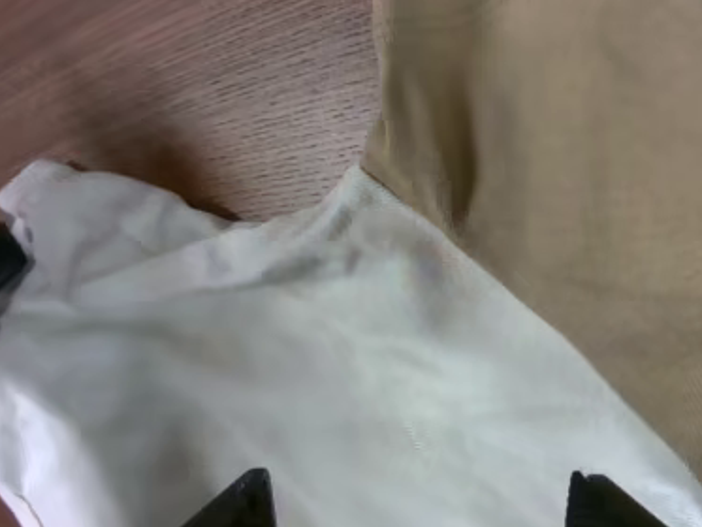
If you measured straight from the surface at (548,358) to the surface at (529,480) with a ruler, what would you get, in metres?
0.033 m

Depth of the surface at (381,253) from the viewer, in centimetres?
16.1 cm

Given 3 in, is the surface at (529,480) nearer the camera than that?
No

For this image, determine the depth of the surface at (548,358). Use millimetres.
139 mm

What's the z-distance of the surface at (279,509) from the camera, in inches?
8.1 in

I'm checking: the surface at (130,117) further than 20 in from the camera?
No

